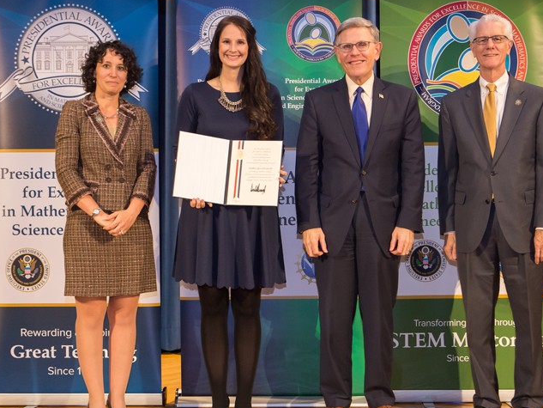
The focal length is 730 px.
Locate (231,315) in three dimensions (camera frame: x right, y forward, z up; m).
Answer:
(-0.22, 3.94, -0.60)

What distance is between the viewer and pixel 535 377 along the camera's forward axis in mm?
3323

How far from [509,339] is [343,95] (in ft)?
5.30

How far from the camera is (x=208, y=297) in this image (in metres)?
3.30

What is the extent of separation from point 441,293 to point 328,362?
2.89 ft

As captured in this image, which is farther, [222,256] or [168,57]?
[168,57]

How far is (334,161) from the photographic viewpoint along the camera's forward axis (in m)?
3.33

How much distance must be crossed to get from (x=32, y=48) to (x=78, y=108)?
706mm

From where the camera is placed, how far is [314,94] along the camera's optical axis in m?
3.42

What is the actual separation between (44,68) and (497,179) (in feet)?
7.68

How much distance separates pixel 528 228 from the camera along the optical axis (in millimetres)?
3316

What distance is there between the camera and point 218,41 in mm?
3310

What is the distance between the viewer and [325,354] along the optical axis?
3.34 m

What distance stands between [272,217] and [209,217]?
284mm

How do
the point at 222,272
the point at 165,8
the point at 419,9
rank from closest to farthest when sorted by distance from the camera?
the point at 222,272, the point at 419,9, the point at 165,8

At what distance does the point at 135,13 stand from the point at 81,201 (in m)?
1.15

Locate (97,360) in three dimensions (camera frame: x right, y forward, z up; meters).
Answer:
(-0.80, 3.35, -0.72)

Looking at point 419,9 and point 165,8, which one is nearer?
point 419,9

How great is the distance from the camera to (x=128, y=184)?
11.0 feet

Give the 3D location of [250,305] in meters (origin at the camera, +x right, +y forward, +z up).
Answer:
(-0.09, 3.31, -0.46)

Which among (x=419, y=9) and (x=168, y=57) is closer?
(x=419, y=9)

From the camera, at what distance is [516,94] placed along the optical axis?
336cm

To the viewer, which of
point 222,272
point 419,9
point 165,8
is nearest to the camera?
point 222,272
